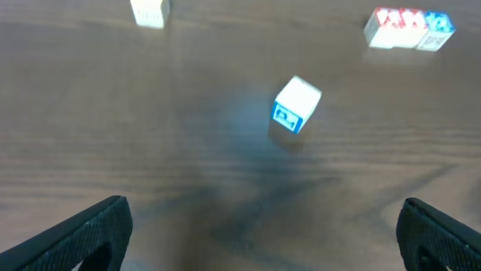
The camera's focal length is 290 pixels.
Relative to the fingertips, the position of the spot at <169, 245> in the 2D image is lower.
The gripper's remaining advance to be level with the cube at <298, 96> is 16.0 centimeters.
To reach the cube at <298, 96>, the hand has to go right.
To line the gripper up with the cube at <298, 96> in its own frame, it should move 3.2 centimeters to the right and 2.9 centimeters down.
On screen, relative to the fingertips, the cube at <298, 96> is higher.
